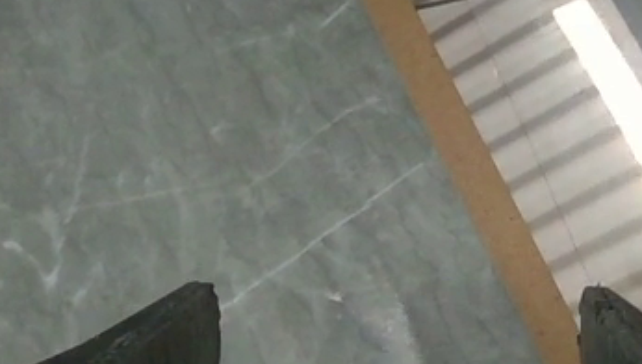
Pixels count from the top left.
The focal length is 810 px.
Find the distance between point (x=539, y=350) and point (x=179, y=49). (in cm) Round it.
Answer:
~13 centimeters
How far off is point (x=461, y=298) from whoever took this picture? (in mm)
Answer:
~184 millimeters
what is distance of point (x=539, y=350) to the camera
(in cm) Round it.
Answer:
~17 centimeters
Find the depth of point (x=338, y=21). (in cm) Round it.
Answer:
~21 centimeters
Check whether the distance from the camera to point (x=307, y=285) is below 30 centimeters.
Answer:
yes
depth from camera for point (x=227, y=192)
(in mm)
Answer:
~219 millimeters
